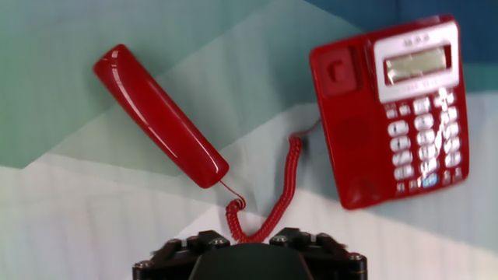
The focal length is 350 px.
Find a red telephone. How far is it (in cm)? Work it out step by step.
Position in the image: (387, 72)
Edge pixels: (380, 30), (416, 194)
Span in pixels = √((416 − 380)² + (194 − 30)²) = 168 px
Actual span ≈ 19.7 cm
Distance = focal length × actual span ÷ span in pixels = 350 × 19.7 ÷ 168 = 41.0 cm
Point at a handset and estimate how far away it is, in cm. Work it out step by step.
Position in the image: (141, 96)
Edge pixels: (104, 54), (216, 183)
Span in pixels = √((216 − 104)² + (183 − 54)²) = 171 px
Actual span ≈ 19.4 cm
Distance = focal length × actual span ÷ span in pixels = 350 × 19.4 ÷ 171 = 39.7 cm
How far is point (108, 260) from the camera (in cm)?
44.8
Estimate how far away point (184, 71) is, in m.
0.430
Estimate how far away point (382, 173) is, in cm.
41.4
